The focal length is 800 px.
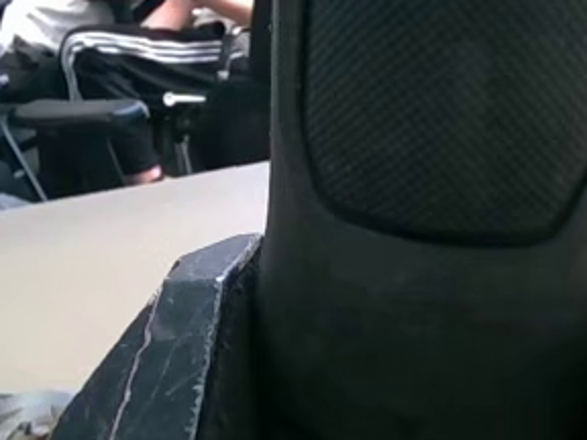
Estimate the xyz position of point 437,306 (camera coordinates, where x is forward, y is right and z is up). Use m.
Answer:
(0.066, 0.012, -0.007)

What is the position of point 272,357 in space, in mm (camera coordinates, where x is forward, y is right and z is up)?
(78, -2, -13)

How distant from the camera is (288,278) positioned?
0.072m

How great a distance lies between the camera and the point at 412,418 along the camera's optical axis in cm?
7.1

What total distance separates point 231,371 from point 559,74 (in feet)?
0.124

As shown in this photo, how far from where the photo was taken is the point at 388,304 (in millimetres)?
67

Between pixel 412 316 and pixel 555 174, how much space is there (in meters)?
0.017

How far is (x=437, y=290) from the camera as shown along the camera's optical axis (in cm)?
6.5

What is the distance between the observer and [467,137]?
59mm

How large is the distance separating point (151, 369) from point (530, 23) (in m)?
0.041

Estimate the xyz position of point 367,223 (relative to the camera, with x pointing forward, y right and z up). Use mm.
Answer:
(65, 6, 0)

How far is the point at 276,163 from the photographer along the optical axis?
70mm

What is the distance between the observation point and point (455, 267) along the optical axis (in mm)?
64

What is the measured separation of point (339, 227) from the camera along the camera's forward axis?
2.60 inches

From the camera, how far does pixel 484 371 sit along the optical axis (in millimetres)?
69

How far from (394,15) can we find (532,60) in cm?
1.1
